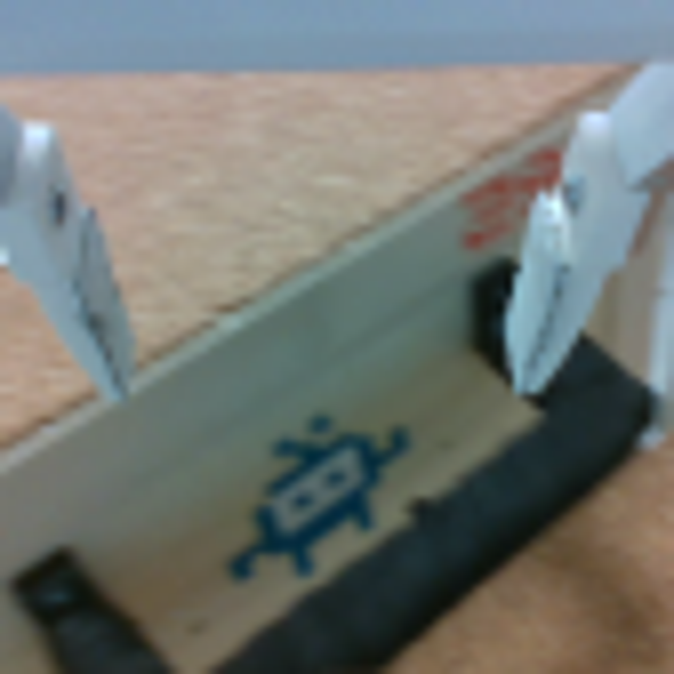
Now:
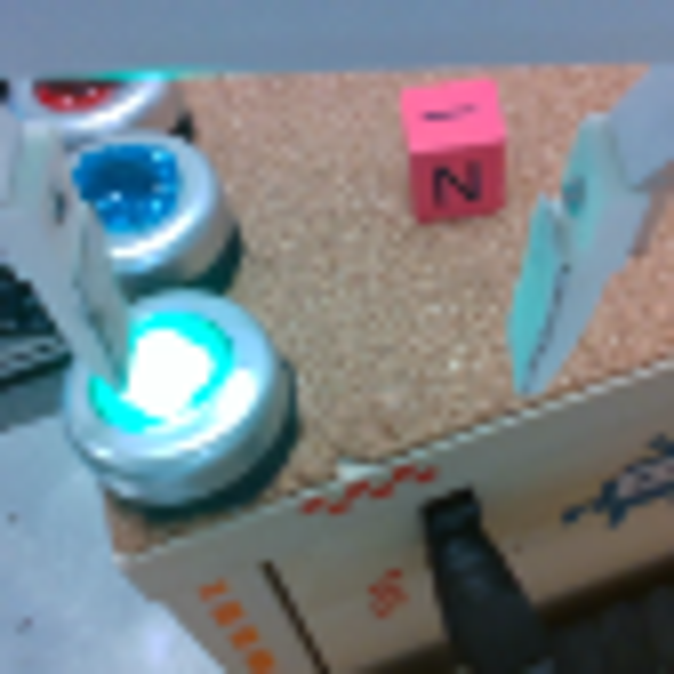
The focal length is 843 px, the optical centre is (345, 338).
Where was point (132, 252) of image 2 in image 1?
out of view
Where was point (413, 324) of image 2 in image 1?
out of view
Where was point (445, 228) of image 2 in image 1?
out of view
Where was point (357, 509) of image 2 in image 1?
out of view
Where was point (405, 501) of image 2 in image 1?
out of view
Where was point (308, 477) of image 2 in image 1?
out of view
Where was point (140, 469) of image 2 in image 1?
out of view
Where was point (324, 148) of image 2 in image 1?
out of view
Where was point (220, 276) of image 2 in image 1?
out of view
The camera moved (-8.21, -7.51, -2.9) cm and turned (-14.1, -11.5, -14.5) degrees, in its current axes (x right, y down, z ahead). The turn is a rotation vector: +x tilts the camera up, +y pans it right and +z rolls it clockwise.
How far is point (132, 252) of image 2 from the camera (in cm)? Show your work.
Same point in image 1: out of view, so can't triangulate
Estimated depth ≈ 28.8 cm
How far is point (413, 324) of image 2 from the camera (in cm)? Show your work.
Same point in image 1: out of view, so can't triangulate
Estimated depth ≈ 30.2 cm
